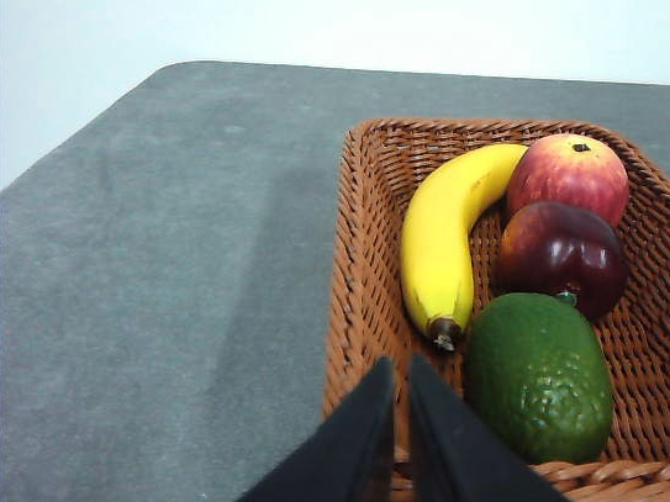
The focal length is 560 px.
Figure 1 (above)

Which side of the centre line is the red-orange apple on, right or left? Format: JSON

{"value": "right"}

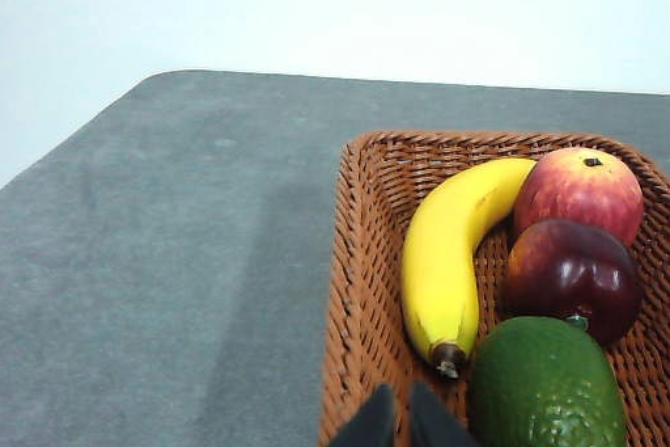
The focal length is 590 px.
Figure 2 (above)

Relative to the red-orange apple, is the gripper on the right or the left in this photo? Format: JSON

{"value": "left"}

